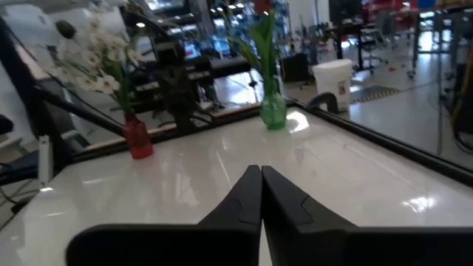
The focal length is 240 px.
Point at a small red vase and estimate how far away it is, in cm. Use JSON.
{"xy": [138, 140], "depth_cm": 62.4}
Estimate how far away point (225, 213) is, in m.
0.063
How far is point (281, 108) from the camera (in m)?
0.627
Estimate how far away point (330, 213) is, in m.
0.065
